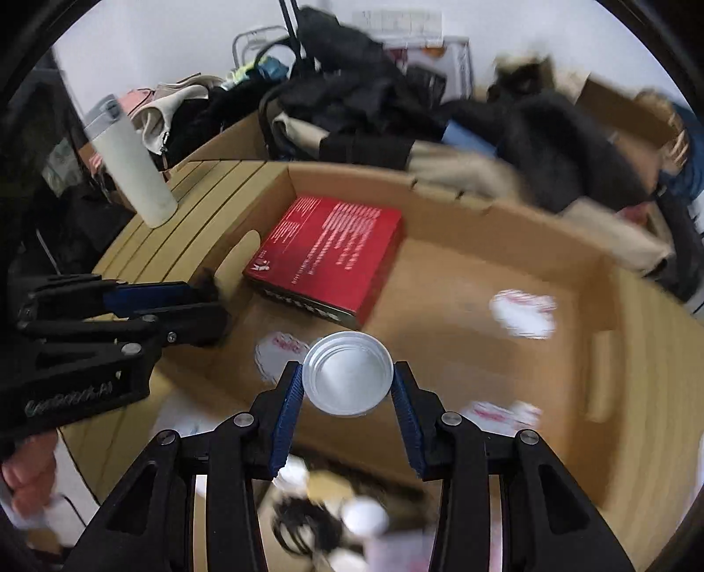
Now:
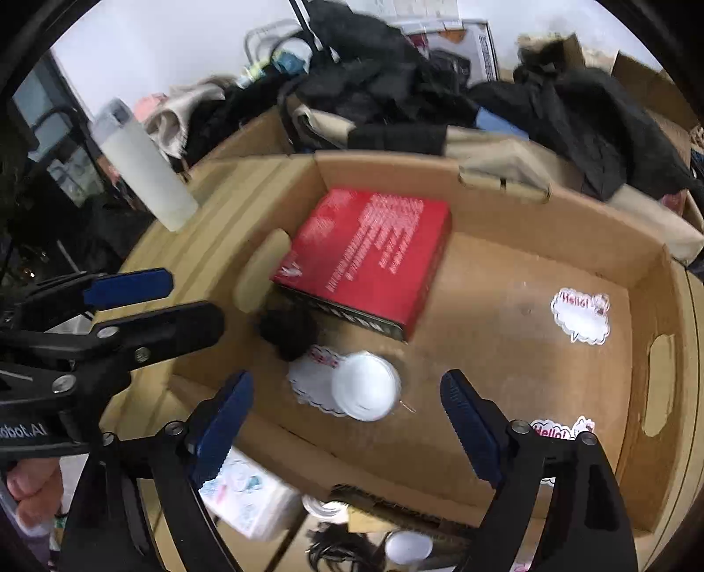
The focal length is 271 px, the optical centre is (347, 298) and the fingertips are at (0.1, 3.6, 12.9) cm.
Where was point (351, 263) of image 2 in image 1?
[313, 261]
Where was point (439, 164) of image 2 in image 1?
[396, 177]
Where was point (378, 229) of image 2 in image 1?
[338, 232]
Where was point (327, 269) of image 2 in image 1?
[292, 266]
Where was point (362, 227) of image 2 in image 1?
[325, 230]
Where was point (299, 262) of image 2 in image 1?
[268, 259]
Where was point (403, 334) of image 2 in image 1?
[355, 323]
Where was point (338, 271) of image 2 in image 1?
[301, 268]
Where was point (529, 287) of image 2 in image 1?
[475, 287]
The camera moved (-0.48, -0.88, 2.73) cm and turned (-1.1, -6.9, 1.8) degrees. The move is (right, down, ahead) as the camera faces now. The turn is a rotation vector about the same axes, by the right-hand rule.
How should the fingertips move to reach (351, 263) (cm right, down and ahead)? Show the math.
Same point in image 1: (313, 261)
Lens distortion: small
Without the rotation = (313, 261) rotated by (1.1, 6.9, -1.8) degrees = (345, 257)
Parallax in x = 345 − 351 = -6 px, too small to triangulate
Depth by eye ≈ 18.1 cm
Right of the camera = (x − centre x) × depth ÷ focal length = (351 − 347) × 18.1 ÷ 271 = 0.3 cm
Down from the camera = (y − centre y) × depth ÷ focal length = (263 − 298) × 18.1 ÷ 271 = -2.3 cm
From the fingertips = (right, down, depth) − fingertips = (0.3, -2.3, 18.1) − (0.1, 3.6, 12.9) = (0.2, -5.9, 5.2) cm
If I closed now, would that point be between the fingertips? no
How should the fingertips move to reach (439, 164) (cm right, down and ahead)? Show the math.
Same point in image 1: (396, 177)
Lens distortion: too large to triangulate
Depth by eye ≈ 16.9 cm
Right of the camera ≈ 6.6 cm
Down from the camera ≈ -9.6 cm
From the fingertips = (right, down, depth) − fingertips = (6.6, -9.6, 16.9) − (0.1, 3.6, 12.9) = (6.5, -13.2, 4.0) cm
If I closed now, would that point be between the fingertips? no
